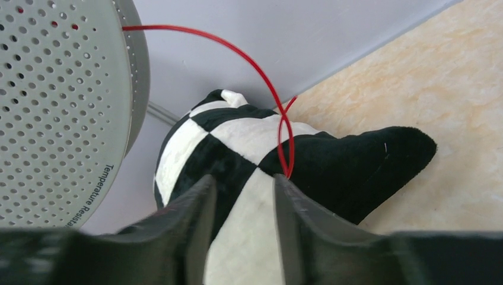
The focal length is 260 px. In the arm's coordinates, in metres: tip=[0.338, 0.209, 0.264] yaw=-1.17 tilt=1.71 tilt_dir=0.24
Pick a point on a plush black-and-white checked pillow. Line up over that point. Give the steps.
Plush black-and-white checked pillow: pixel (237, 148)
Spot straight below the gripper: (244, 179)
Error right in the image ~ -0.096 m
Error up in the image ~ 0.173 m
Image right, in the arm's axes = (cos(yaw), sin(yaw)) = (cos(-1.17), sin(-1.17)) = (0.390, -0.921)
Image up, in the arm's axes = (-sin(yaw), cos(yaw)) = (0.921, 0.390)
Move = error right * image right + error up * image up = -0.096 * (0.390, -0.921) + 0.173 * (0.921, 0.390) = (0.122, 0.156) m
Goal = tip + move = (0.338, 0.209) + (0.122, 0.156) = (0.460, 0.365) m
Length of the move = sqrt(0.122**2 + 0.156**2) = 0.198 m
Lined up before moving (within 0.02 m)? 0.198 >= 0.02, so no
